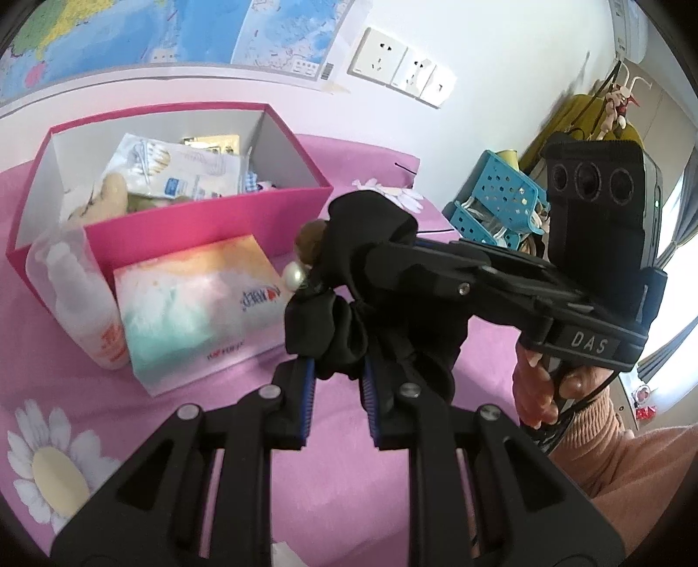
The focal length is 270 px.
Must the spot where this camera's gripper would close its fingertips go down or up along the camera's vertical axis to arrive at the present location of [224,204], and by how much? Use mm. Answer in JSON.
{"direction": "up", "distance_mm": 87}

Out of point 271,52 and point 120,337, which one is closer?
point 120,337

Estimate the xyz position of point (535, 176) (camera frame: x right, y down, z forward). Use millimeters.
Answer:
(849, -427, 861)

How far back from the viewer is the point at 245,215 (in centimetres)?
20.1

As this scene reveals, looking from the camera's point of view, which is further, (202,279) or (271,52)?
(271,52)

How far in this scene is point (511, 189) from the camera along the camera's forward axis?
2.151ft

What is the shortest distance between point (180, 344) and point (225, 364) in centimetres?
4.9

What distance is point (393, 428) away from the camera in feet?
0.222

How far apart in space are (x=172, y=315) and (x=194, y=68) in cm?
29.8

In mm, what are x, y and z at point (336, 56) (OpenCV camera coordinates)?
(-2, -320, 294)

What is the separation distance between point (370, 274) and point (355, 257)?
0.012 metres

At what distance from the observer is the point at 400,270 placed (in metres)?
0.103

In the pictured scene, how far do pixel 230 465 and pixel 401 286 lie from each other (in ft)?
0.280

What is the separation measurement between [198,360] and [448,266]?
0.152 metres

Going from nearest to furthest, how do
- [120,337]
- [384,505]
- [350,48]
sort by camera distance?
[120,337] < [384,505] < [350,48]

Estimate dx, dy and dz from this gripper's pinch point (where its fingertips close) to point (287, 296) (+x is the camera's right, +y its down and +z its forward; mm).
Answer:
(-36, -20, 62)

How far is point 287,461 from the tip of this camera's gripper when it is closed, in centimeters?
11.4

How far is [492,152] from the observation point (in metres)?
0.666

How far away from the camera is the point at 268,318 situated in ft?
0.580

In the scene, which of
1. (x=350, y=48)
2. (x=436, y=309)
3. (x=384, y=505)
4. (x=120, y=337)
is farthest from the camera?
(x=350, y=48)

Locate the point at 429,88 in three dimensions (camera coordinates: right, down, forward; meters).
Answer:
(0.179, -0.367, 0.407)

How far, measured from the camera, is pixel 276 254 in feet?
0.942

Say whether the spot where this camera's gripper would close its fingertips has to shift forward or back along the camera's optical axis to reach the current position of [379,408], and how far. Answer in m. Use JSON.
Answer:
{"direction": "back", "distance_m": 0.057}

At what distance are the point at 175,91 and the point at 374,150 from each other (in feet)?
1.208

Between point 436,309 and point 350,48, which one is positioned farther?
point 350,48

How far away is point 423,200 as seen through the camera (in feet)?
1.711

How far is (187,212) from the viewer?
161 mm
